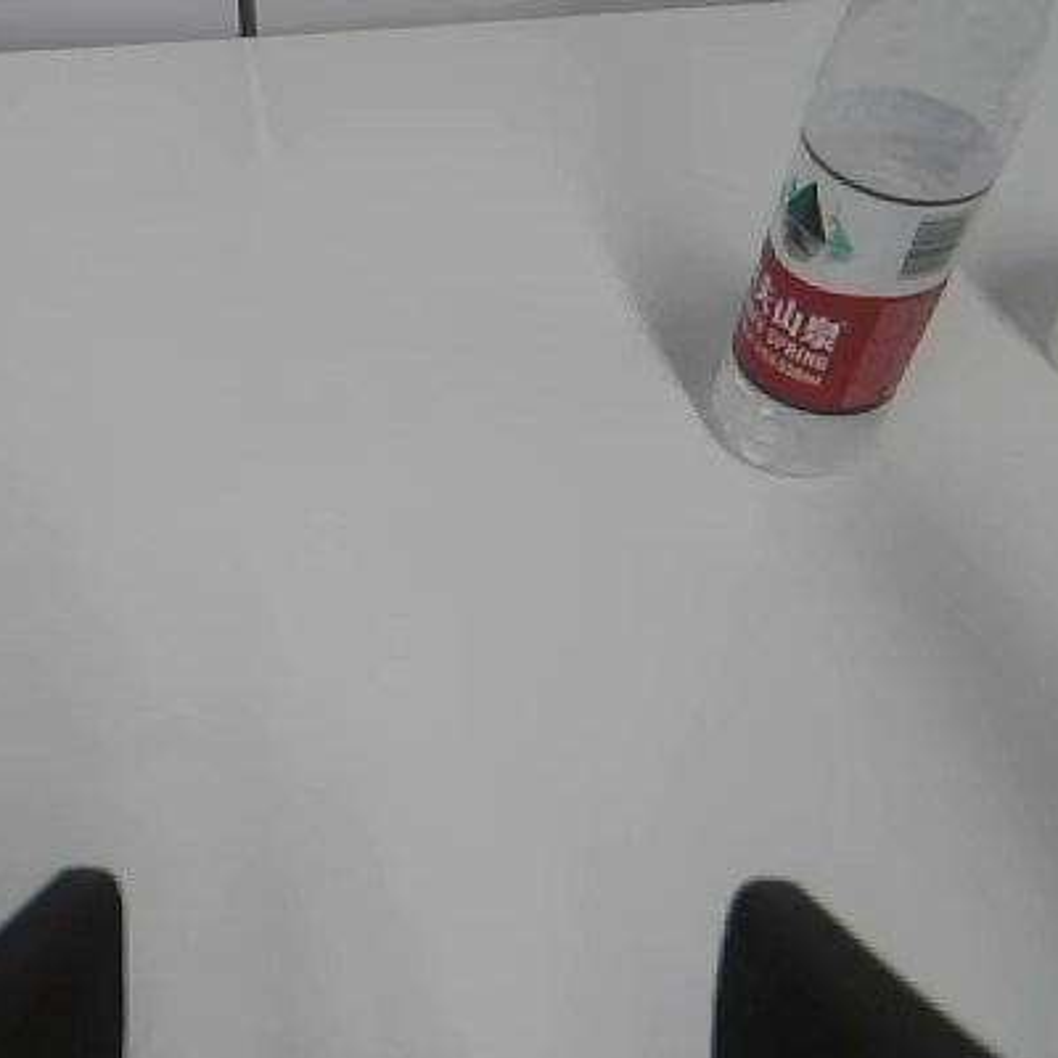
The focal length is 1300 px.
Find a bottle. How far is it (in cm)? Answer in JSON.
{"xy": [853, 276], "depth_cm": 40.7}
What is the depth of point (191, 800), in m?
0.38
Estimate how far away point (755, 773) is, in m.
0.39
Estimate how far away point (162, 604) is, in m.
0.42
